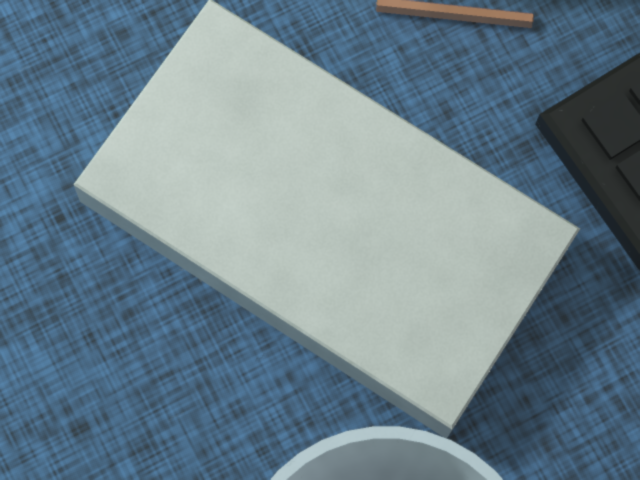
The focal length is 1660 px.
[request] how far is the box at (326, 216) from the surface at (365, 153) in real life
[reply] 2.4 cm
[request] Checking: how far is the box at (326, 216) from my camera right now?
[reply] 51.9 cm
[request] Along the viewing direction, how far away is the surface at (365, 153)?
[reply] 52.5 cm
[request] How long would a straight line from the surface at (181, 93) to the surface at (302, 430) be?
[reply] 11.4 cm
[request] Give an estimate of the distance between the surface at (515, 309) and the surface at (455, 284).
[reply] 2.0 cm
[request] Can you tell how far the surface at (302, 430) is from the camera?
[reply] 52.1 cm
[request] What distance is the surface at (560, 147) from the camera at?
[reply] 53.9 cm
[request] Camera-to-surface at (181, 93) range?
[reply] 52.9 cm
